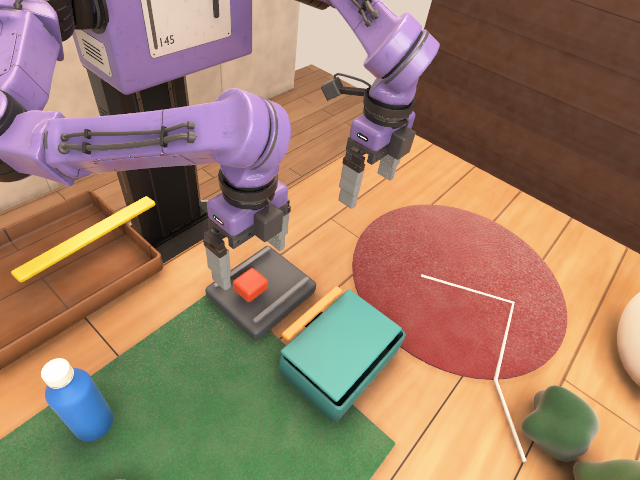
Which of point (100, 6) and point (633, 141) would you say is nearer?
point (100, 6)

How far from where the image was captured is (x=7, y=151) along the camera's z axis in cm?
48.5

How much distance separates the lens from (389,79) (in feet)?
1.71

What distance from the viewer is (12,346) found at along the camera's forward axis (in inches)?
22.28

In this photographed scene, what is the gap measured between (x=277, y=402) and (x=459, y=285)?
381 mm

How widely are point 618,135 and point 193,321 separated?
1.45m

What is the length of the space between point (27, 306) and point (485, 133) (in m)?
1.60

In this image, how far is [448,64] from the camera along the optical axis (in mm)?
1642

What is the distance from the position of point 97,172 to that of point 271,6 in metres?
2.06

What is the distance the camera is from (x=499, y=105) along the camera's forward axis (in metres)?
1.59

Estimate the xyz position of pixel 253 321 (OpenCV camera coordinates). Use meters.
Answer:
(-0.098, 0.121, 0.631)

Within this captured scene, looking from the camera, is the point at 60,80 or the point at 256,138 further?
the point at 60,80

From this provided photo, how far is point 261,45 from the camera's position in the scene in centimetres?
232.5

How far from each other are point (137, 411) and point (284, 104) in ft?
7.47

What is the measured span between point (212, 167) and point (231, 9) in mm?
1253

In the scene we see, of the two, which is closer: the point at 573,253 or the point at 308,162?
the point at 573,253

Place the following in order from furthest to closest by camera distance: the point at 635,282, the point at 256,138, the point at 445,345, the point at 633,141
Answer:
the point at 633,141 > the point at 635,282 > the point at 445,345 > the point at 256,138

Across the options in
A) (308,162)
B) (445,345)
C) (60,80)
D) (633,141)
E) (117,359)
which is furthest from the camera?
(308,162)

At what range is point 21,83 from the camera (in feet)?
1.83

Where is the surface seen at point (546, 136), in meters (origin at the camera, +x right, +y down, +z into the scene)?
(0.817, -0.373, 1.536)

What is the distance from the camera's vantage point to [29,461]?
0.50 metres

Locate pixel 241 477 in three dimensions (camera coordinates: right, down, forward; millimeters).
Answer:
(-95, 287, 515)

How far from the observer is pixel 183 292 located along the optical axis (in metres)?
0.69
